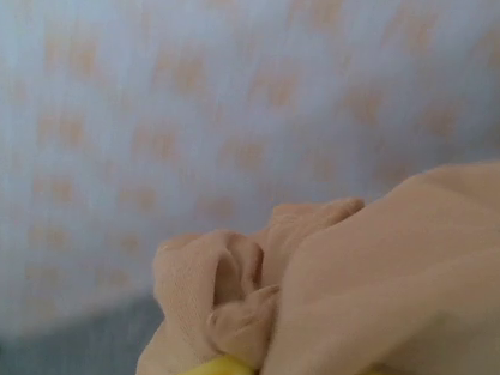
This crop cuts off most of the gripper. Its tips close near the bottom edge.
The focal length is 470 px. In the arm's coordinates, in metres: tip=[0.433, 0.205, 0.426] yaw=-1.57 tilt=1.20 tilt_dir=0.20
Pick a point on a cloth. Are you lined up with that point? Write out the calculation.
Cloth: pixel (495, 282)
Going straight down, the gripper lands at: (280, 373)
Offset right in the image ≈ 0.044 m
Offset up in the image ≈ 0.010 m
Image right, in the arm's axes = (cos(yaw), sin(yaw)) = (cos(-1.57), sin(-1.57)) = (0.001, -1.000)
Image up, in the arm's axes = (-sin(yaw), cos(yaw)) = (1.000, 0.001)
Move = offset right * image right + offset up * image up = 0.044 * (0.001, -1.000) + 0.010 * (1.000, 0.001) = (0.010, -0.044) m
New position = tip + move = (0.433, 0.205) + (0.010, -0.044) = (0.443, 0.161) m
Length of the move = sqrt(0.010^2 + (-0.044)^2) = 0.045 m
Lined up (within 0.02 m)? 0.045 >= 0.02, so no
